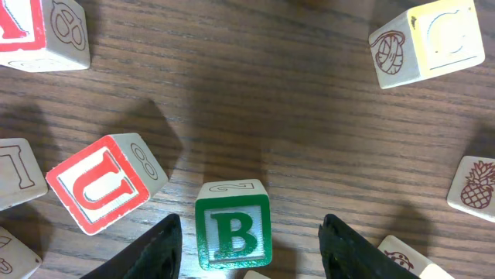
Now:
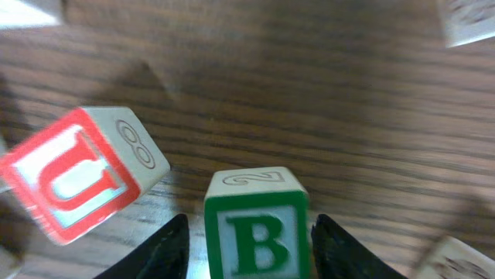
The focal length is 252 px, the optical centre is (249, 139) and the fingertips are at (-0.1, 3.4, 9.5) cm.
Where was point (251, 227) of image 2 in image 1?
[229, 221]
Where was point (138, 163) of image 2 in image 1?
[146, 175]
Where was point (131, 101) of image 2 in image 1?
[138, 128]
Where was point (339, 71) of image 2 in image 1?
[299, 106]
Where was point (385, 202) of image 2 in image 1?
[338, 207]
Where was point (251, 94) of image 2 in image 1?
[232, 124]
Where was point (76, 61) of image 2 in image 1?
[97, 97]
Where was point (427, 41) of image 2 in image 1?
[363, 85]
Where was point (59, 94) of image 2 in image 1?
[83, 122]
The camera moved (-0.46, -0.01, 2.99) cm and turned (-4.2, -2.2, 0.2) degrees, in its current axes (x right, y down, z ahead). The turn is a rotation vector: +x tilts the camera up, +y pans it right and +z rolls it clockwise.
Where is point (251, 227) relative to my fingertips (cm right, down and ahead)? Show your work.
In image 1: (229, 221)
Lens distortion: small
Without the rotation = (229, 221) rotated by (4.2, 2.2, -0.2) degrees = (239, 201)
Disparity in y = 201 - 227 = -26 px
Pixels from centre = 201 - 139 = 62 px
Depth = (focal length * move down - pixels from centre * move ahead) / disparity = (252 * (-0.01) - 62 * 2.99) / (-26) = (-2.52 - 185.38) / (-26) = -187.9 / (-26) = 7.2 cm
Right of the camera = (x - centre x) * depth / focal length = (251 - 249) * 7.2 / 252 = 0.1 cm
Down from the camera = (y - centre y) * depth / focal length = (227 - 139) * 7.2 / 252 = 2.5 cm
Offset = (right, down, depth) - fingertips = (0.1, 2.5, 7.2) - (-0.1, 3.4, 9.5) = (0.2, -0.9, -2.3) cm
Would the fingertips close on that exact spot? maybe
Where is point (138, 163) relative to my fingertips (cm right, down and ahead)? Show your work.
In image 1: (146, 175)
Lens distortion: small
Without the rotation = (146, 175) rotated by (4.2, 2.2, -0.2) degrees = (158, 156)
Disparity in x = 158 - 138 = 20 px
Pixels from centre = 158 - 249 = -91 px
Depth = (focal length * move right - pixels from centre * move ahead) / disparity = (252 * (-0.46) - (-91) * 2.99) / 20 = (-115.92 - (-272.09)) / 20 = 156.17 / 20 = 7.8 cm
Right of the camera = (x - centre x) * depth / focal length = (138 - 249) * 7.8 / 252 = -3.4 cm
Down from the camera = (y - centre y) * depth / focal length = (163 - 139) * 7.8 / 252 = 0.7 cm
Offset = (right, down, depth) - fingertips = (-3.4, 0.7, 7.8) - (-0.1, 3.4, 9.5) = (-3.3, -2.7, -1.7) cm
Would the fingertips close on that exact spot? no
